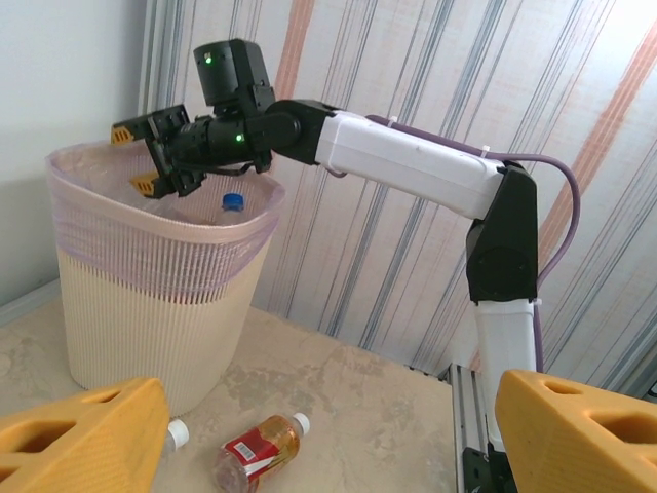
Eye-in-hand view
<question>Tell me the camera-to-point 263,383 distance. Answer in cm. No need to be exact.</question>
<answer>63 cm.</answer>
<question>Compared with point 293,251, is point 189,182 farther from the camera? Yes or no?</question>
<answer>No.</answer>
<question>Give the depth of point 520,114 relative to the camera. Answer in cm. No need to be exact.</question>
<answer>64 cm.</answer>
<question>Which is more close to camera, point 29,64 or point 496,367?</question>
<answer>Point 496,367.</answer>
